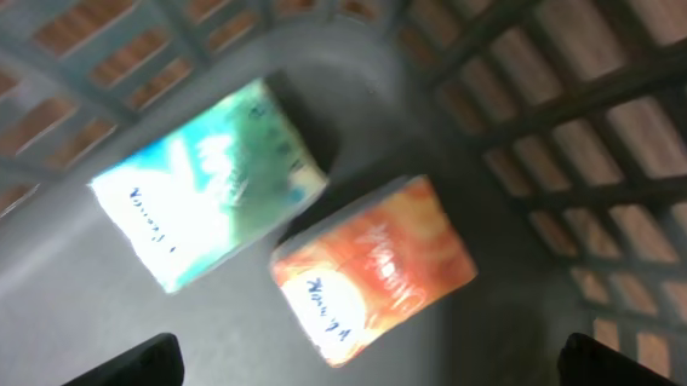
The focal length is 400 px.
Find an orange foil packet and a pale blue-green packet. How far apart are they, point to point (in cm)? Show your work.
Orange foil packet: pixel (379, 260), depth ≈ 15.8 cm
Pale blue-green packet: pixel (199, 194), depth ≈ 14.5 cm
Difference across the image ≈ 7.2 cm
Depth difference = 15.8 - 14.5 = 1.3 cm
Straight-line distance = √(difference across the image² + depth difference²) = √(7.2² + 1.3²) = 7.3 cm
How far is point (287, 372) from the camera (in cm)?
18.1
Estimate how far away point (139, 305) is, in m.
0.170
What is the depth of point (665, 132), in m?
0.103
